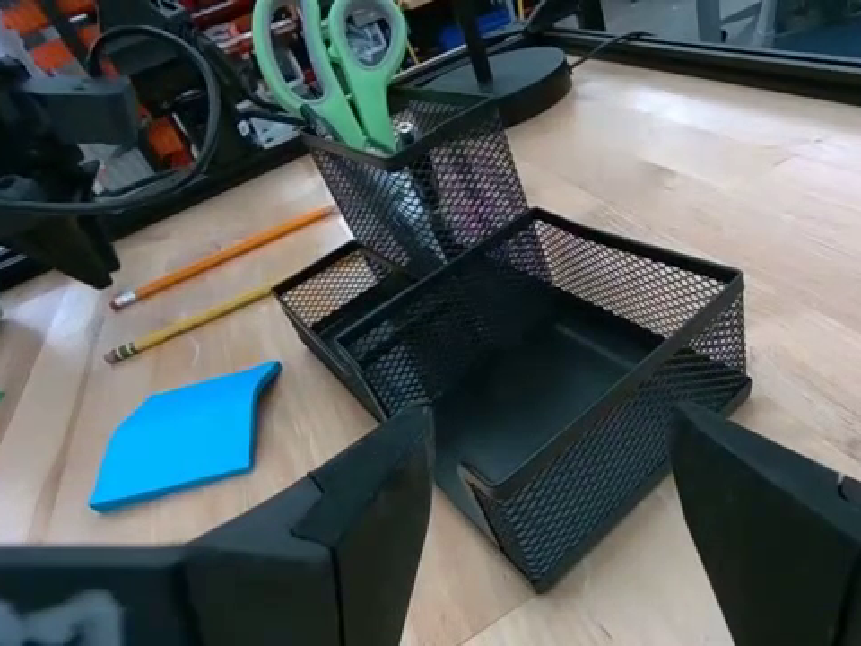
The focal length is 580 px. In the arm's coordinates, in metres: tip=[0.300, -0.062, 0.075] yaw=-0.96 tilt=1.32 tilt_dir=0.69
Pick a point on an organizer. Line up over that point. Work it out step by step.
Organizer: at (427, 198)
Going straight down, the gripper lands at: (630, 637)
Error right in the picture: about -0.040 m
Error up in the picture: about 0.139 m
Picture right, in the arm's axes = (cos(yaw), sin(yaw)) = (cos(-0.96), sin(-0.96)) = (0.574, -0.819)
Picture up, in the arm's axes = (-sin(yaw), cos(yaw)) = (0.819, 0.574)
Move = error right * picture right + error up * picture up = -0.040 * (0.574, -0.819) + 0.139 * (0.819, 0.574) = (0.091, 0.113) m
Goal = tip + move = (0.300, -0.062) + (0.091, 0.113) = (0.391, 0.051) m
Length of the move = sqrt(0.091^2 + 0.113^2) = 0.145 m
Lined up before the move (within 0.02 m)? 0.145 >= 0.02, so no
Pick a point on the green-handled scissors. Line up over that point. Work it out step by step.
Green-handled scissors: at (363, 128)
Going straight down, the gripper lands at: (630, 637)
Error right in the picture: about -0.074 m
Error up in the picture: about 0.209 m
Picture right, in the arm's axes = (cos(yaw), sin(yaw)) = (cos(-0.96), sin(-0.96)) = (0.574, -0.819)
Picture up, in the arm's axes = (-sin(yaw), cos(yaw)) = (0.819, 0.574)
Move = error right * picture right + error up * picture up = -0.074 * (0.574, -0.819) + 0.209 * (0.819, 0.574) = (0.129, 0.181) m
Goal = tip + move = (0.300, -0.062) + (0.129, 0.181) = (0.429, 0.119) m
Length of the move = sqrt(0.129^2 + 0.181^2) = 0.222 m
Lined up before the move (within 0.02 m)? 0.222 >= 0.02, so no
